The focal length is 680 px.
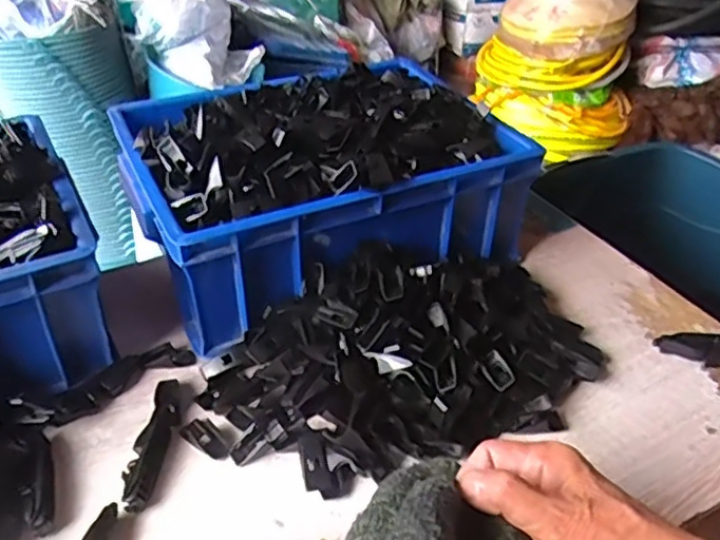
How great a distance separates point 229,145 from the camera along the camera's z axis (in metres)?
0.57

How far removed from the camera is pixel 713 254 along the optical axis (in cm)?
98.7

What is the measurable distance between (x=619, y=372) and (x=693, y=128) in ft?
6.91

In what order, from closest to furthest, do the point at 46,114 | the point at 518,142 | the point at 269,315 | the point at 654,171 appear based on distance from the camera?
the point at 269,315, the point at 518,142, the point at 654,171, the point at 46,114

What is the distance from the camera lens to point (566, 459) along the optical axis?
391 millimetres

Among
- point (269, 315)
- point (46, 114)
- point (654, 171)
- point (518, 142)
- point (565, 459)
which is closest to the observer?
point (565, 459)

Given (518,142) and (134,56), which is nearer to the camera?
(518,142)

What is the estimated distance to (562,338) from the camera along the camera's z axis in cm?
55.9

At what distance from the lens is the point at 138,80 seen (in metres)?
1.74

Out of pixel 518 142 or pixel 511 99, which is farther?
pixel 511 99

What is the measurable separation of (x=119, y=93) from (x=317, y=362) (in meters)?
1.30

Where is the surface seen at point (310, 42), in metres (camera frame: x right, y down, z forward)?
(-0.166, -0.768, 2.279)

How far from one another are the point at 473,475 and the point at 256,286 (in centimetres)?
24.9

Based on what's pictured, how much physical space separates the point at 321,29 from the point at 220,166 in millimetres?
2283

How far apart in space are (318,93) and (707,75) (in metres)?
2.28

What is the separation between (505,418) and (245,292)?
0.744 ft

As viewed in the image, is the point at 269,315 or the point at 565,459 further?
the point at 269,315

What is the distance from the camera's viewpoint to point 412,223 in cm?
60.8

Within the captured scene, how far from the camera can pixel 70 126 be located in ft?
5.16

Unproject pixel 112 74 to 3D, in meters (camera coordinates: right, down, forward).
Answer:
(-0.574, -0.454, 1.568)

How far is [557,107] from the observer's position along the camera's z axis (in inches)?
91.53

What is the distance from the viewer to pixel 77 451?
492 millimetres

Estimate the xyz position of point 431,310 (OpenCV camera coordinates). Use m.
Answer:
(0.058, 0.033, 0.547)
